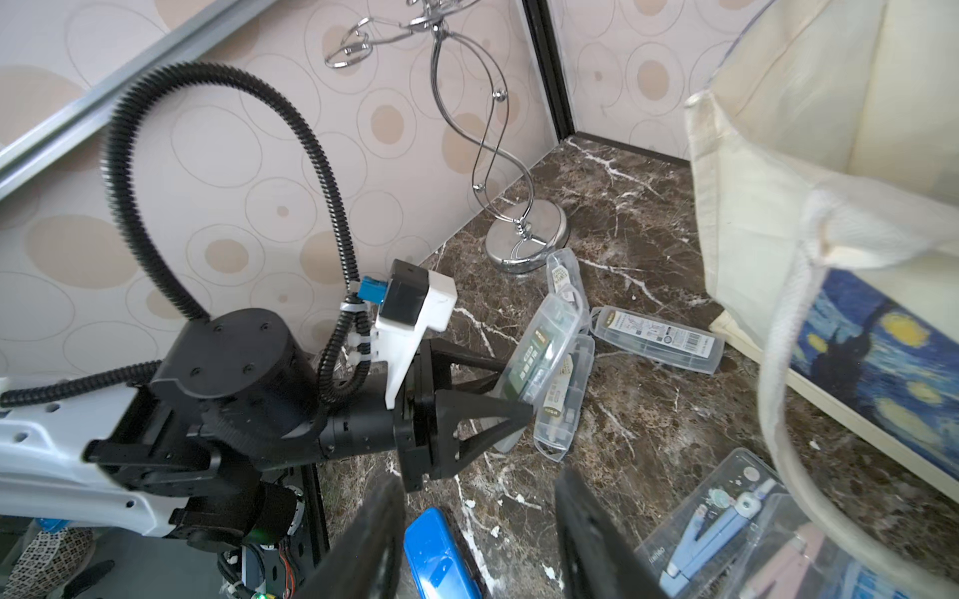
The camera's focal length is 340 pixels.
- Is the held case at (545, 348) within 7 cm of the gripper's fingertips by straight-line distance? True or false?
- False
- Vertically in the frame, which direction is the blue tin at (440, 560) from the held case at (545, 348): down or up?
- Down
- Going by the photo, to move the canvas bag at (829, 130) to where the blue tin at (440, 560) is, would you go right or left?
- Left
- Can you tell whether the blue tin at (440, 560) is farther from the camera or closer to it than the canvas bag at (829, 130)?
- Farther
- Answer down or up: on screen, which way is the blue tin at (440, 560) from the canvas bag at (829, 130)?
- Down
